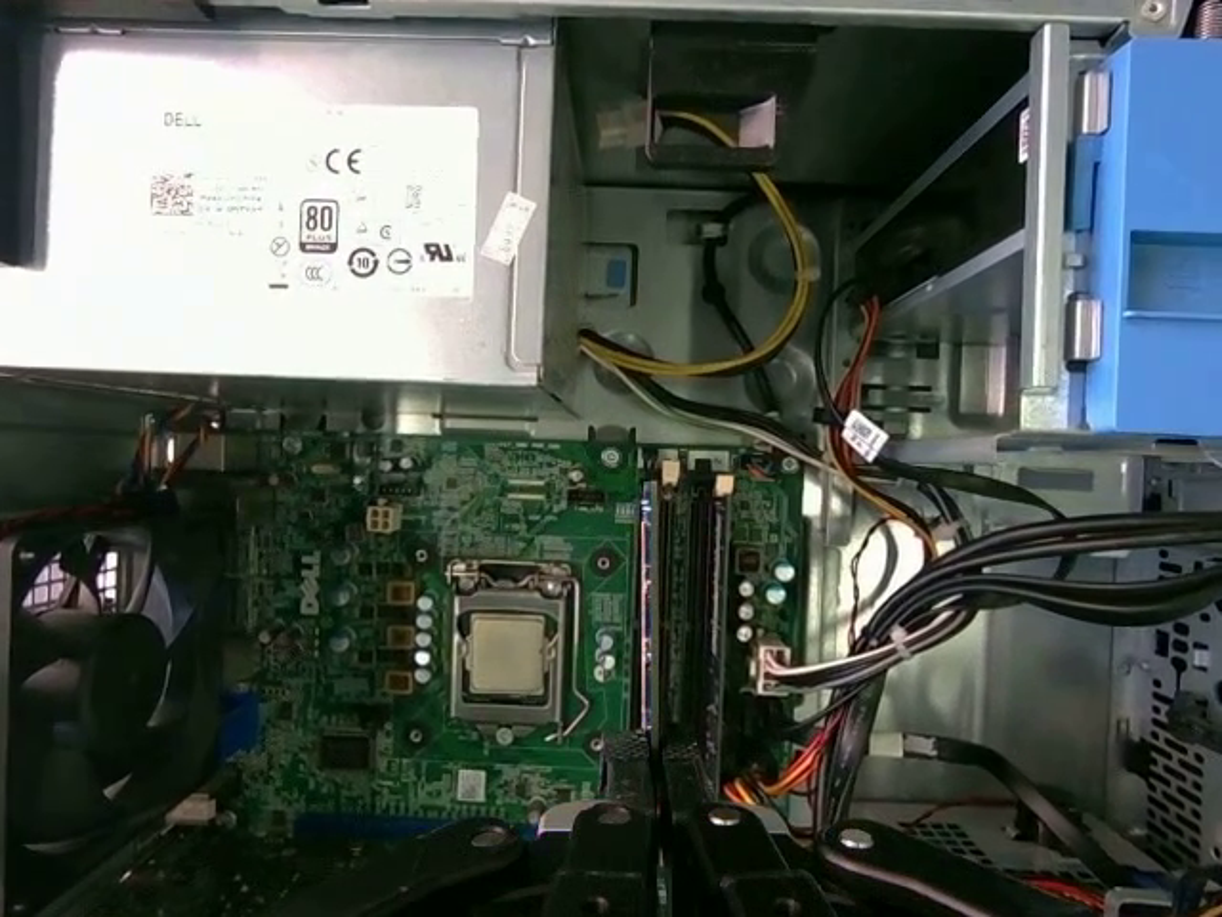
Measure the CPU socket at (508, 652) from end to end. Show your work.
Actual size ≈ 6.5 cm
Opposite edges: (505, 722), (513, 562)
Size in pixels = sqrt((513 - 505)^2 + (722 - 562)^2) = 160 px
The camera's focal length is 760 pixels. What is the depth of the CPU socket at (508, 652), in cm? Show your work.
Depth = focal length * actual size / size in pixels = 760 * 6.5 / 160 = 30.9 cm
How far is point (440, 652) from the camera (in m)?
0.309
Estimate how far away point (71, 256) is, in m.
0.170
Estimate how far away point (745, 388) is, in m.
0.315
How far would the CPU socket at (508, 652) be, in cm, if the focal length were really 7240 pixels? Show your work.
Depth = focal length * actual size / size in pixels = 7240 * 6.5 / 160 = 294.1 cm
